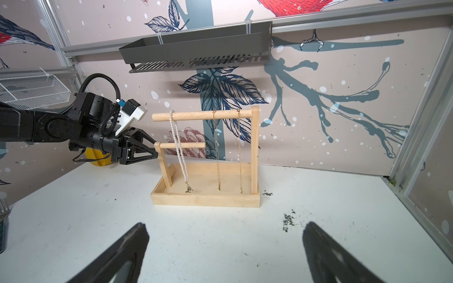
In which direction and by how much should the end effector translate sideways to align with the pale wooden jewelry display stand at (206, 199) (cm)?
From here, 5.5 centimeters left.

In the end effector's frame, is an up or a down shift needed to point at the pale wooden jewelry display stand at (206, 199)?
It's down in the gripper's frame.

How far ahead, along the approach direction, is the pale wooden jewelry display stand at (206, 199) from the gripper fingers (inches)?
10.1 inches or so.

